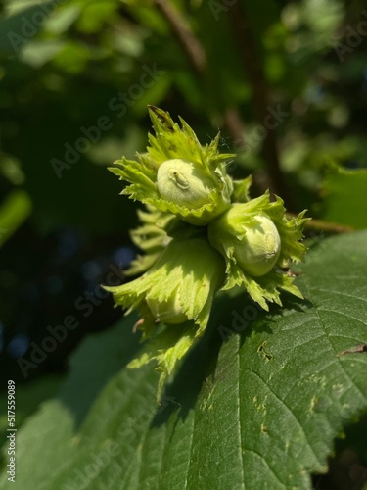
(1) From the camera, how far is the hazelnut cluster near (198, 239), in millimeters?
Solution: 225 millimeters
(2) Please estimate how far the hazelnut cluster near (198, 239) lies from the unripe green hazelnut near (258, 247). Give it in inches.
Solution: 0.7 inches
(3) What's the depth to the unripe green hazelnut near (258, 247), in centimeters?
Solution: 21.4 centimeters
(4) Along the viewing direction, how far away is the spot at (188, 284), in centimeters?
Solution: 21.9 centimeters
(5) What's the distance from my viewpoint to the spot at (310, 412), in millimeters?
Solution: 198 millimeters
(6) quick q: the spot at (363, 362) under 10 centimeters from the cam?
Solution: no
